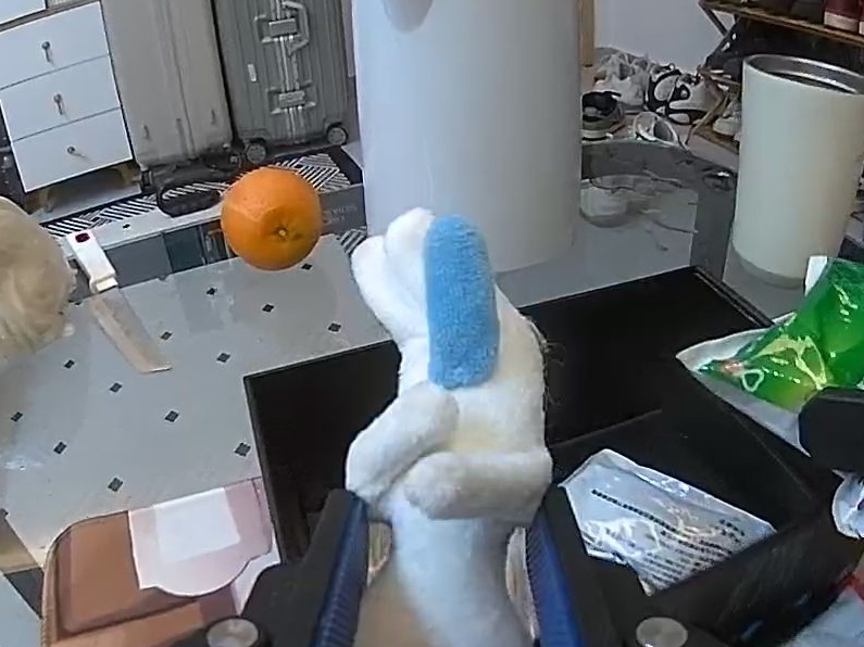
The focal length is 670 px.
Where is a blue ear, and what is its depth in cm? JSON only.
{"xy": [463, 306], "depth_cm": 12.2}
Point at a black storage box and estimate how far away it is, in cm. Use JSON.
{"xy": [302, 425], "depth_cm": 21.6}
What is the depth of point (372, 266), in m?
0.146
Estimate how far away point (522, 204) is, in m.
0.389
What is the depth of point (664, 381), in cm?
27.3
